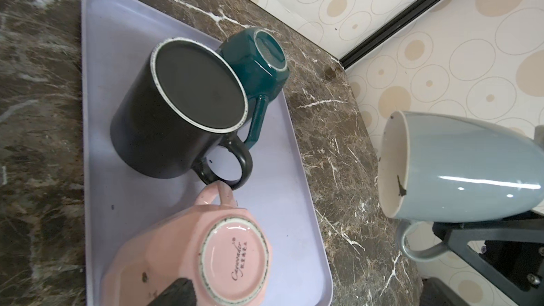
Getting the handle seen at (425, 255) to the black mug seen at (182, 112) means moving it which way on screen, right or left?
Left
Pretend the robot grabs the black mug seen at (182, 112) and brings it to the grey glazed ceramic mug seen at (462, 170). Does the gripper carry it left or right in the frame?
Right
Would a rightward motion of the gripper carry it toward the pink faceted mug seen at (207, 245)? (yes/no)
No
